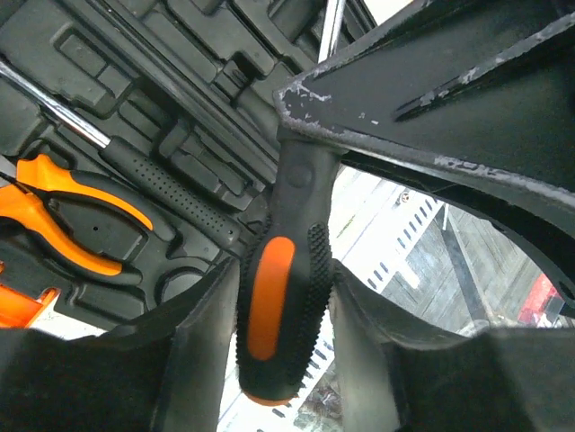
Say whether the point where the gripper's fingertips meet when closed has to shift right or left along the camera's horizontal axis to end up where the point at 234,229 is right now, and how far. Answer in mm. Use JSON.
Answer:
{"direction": "left", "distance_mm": 36}

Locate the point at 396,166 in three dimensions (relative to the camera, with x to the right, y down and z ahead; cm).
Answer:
(3.7, -1.8, 11.9)

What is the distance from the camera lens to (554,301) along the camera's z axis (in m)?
0.571

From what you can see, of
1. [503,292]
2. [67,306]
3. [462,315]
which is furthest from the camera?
[503,292]

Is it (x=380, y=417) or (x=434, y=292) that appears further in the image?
(x=434, y=292)

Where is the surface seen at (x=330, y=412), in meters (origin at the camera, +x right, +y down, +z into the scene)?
(0.041, 0.196, 0.354)

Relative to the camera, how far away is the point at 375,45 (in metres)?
0.096

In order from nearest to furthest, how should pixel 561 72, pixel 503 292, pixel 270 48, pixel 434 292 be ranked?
1. pixel 561 72
2. pixel 270 48
3. pixel 434 292
4. pixel 503 292

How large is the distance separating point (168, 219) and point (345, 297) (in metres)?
0.167

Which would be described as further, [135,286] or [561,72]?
[135,286]

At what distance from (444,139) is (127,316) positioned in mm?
211

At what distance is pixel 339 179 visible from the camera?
325mm

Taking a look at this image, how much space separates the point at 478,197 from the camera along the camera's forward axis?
116mm

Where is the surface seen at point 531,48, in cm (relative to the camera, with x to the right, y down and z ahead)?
(5.5, -3.9, 7.8)

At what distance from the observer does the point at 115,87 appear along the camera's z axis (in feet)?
0.677

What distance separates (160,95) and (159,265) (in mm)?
112

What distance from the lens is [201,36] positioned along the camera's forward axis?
0.224 m

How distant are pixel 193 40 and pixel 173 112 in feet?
0.157

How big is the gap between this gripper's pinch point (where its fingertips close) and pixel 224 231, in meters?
0.111

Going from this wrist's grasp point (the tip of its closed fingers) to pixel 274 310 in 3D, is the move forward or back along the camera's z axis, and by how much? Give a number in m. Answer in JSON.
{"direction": "back", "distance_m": 0.043}

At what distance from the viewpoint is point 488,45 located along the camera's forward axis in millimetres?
89

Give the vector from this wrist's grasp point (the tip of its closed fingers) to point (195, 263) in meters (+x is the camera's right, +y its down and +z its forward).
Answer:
(-0.065, 0.012, 0.105)

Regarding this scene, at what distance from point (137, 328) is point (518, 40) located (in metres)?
0.115

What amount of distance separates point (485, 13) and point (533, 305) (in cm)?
58.1

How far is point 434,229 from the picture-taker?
40.0 centimetres

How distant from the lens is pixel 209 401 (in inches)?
3.74

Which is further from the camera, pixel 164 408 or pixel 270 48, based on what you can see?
pixel 270 48
